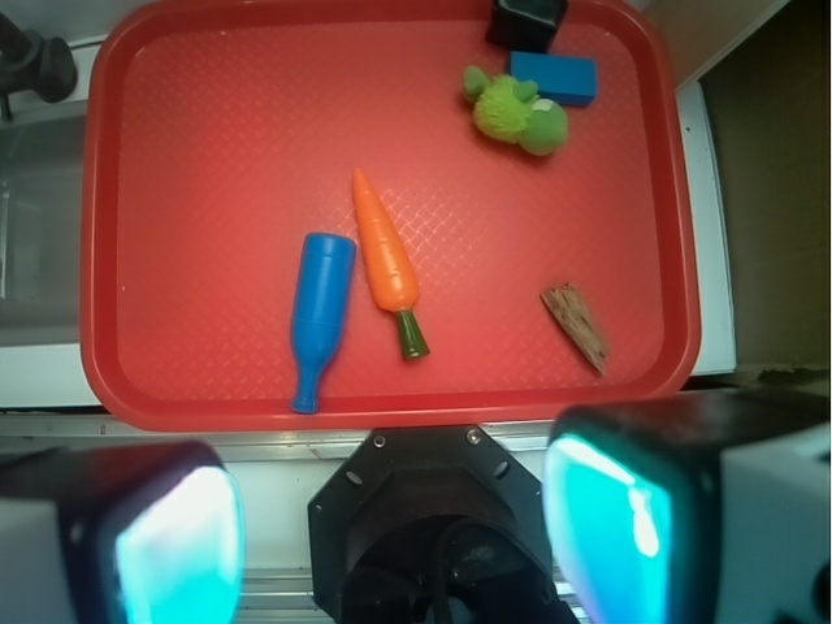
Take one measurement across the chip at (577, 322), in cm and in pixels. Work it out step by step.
True size ≈ 6.2 cm
Opposite edges: (552, 287), (605, 359)
Size in the image = √((605 - 552)² + (359 - 287)²) = 89 px
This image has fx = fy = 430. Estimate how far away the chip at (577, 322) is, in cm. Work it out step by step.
Depth = focal length · true size / size in the image = 430 · 6.2 / 89 = 30.0 cm
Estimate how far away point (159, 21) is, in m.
0.292
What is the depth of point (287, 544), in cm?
29.1
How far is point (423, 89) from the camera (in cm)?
30.6
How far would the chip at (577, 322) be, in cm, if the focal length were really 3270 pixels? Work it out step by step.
Depth = focal length · true size / size in the image = 3270 · 6.2 / 89 = 227.8 cm
